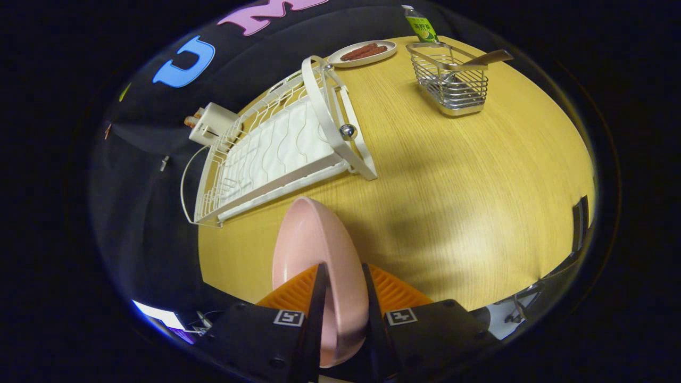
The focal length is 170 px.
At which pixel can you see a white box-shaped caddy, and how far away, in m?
(211, 123), 0.343 m

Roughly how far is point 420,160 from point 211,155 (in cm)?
47.9

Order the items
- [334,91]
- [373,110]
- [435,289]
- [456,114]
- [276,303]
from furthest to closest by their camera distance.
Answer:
[334,91], [373,110], [456,114], [435,289], [276,303]

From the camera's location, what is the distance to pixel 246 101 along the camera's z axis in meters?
0.56

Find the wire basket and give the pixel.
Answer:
(451,80)

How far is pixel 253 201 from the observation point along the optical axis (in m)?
0.28

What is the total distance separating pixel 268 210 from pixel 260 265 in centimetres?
10.7

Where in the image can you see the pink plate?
(314, 250)

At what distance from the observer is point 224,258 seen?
0.30 metres

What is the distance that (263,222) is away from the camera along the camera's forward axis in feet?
0.87

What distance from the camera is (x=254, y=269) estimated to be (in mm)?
249

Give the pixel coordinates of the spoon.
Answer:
(479, 59)

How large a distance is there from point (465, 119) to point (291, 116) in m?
0.32

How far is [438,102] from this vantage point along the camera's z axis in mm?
164

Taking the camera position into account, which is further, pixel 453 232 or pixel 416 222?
pixel 416 222

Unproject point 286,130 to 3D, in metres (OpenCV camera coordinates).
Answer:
(-0.115, -0.153, 0.303)

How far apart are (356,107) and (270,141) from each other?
18.9cm

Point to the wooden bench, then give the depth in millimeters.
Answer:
(468,175), 148 millimeters

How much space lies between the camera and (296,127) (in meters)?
0.29

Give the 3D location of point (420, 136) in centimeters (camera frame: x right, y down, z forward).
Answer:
(9.2, -8.6, 18.7)

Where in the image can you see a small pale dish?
(363, 52)

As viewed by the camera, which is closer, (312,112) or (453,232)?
(453,232)

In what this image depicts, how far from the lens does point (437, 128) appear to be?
7.03 inches
